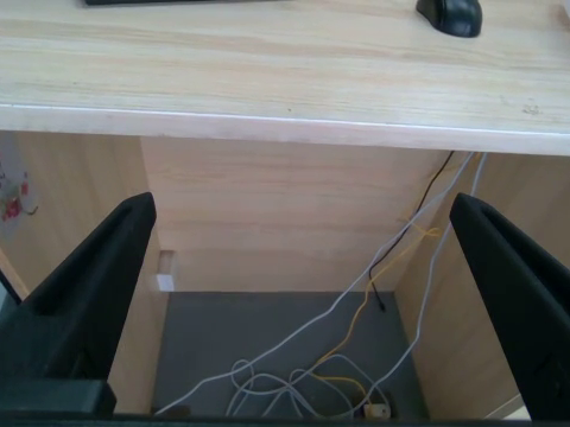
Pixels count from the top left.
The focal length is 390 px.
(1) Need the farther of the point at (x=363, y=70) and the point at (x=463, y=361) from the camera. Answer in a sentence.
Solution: Between the point at (x=363, y=70) and the point at (x=463, y=361), the one lying at greater depth is the point at (x=463, y=361).
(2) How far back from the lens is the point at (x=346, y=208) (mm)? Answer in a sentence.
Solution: Seen from the camera, the point at (x=346, y=208) lies at a depth of 1049 mm.
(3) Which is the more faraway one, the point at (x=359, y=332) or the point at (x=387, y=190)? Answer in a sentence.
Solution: Of the point at (x=359, y=332) and the point at (x=387, y=190), the one farther from the camera is the point at (x=359, y=332).
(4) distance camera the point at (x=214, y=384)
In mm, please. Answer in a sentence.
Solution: The estimated depth of the point at (x=214, y=384) from the camera is 1092 mm.
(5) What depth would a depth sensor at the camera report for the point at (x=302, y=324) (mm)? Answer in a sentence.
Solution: Along the camera's viewing axis, the point at (x=302, y=324) is 1229 mm out.
